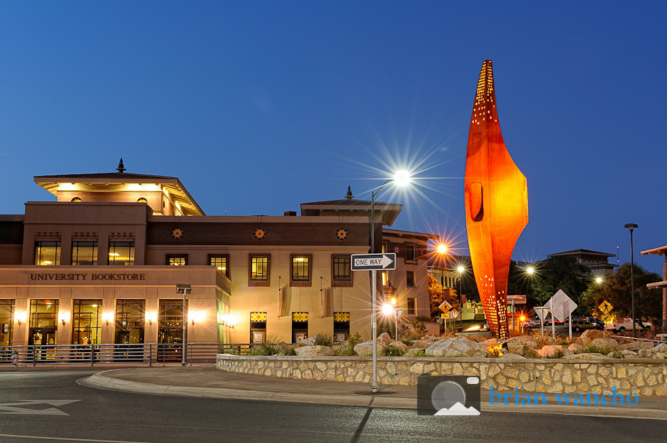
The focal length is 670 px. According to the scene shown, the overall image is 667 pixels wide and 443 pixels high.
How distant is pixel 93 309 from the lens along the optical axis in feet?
144

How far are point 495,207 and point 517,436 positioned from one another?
57.7 feet

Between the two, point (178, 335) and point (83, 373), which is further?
point (178, 335)

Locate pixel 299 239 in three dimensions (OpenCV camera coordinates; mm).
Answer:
(-2714, 1398, 52562)

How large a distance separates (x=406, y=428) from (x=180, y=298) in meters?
35.5

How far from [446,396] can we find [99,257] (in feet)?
130

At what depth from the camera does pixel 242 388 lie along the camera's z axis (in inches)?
627

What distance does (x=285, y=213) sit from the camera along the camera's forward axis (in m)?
61.2

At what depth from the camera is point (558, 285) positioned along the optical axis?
248ft

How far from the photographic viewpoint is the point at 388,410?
12.9 m

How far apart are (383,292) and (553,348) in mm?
39655

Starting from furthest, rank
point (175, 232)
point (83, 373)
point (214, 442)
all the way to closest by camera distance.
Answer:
1. point (175, 232)
2. point (83, 373)
3. point (214, 442)

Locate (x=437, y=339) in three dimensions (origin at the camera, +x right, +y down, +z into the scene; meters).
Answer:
(3.97, 4.53, 25.48)

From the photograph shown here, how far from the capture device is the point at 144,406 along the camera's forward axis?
13.2 metres

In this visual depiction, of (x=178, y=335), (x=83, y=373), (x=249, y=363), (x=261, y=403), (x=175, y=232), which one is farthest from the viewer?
(x=175, y=232)

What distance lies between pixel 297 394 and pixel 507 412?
4549 mm

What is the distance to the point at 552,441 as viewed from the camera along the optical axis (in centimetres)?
961

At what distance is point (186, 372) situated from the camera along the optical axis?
21922 millimetres

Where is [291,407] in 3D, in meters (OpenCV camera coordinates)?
(-0.83, 3.69, 13.22)

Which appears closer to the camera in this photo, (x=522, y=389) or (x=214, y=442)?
(x=214, y=442)

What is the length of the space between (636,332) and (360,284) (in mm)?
28241

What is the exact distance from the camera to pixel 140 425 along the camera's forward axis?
10695 mm

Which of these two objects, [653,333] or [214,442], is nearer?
[214,442]
